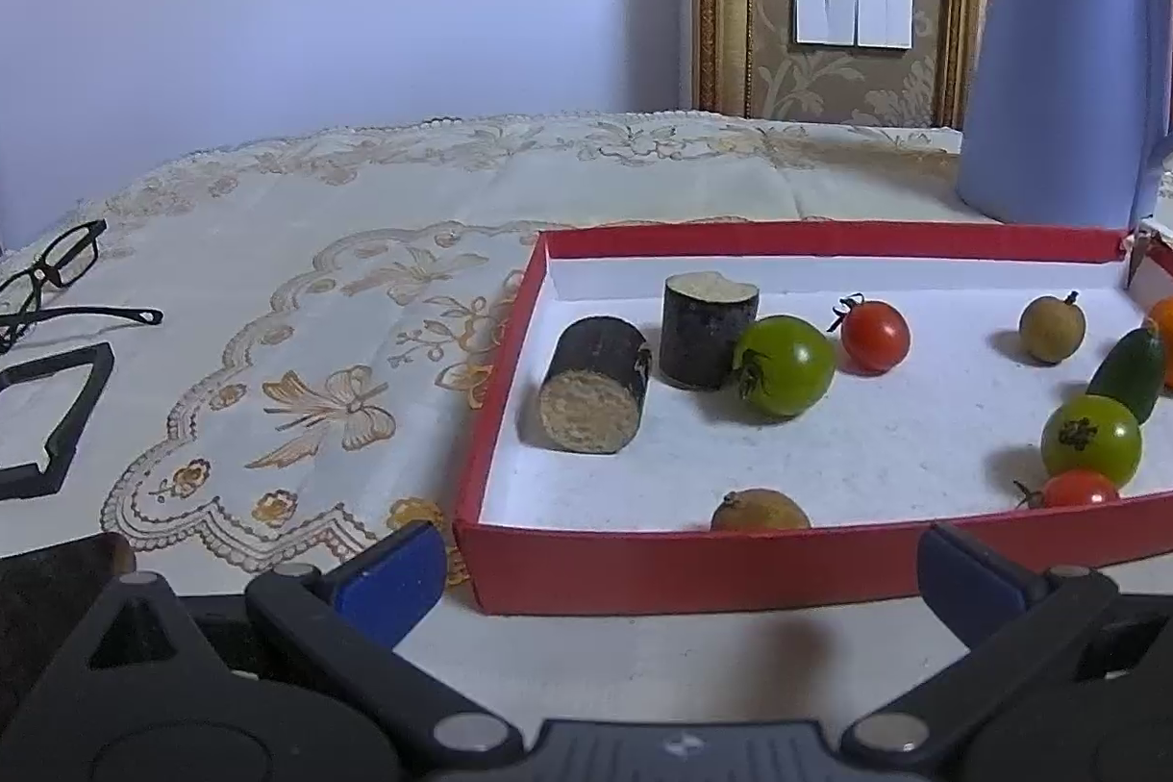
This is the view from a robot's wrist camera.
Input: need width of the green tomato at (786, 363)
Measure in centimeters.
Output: 3.5 centimeters
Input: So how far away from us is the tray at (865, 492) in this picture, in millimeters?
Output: 219 millimeters
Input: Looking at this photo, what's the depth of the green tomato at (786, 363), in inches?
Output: 9.4 inches
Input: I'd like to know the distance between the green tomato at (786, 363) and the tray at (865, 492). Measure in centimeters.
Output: 5.1 centimeters
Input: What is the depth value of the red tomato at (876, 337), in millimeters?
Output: 269 millimeters
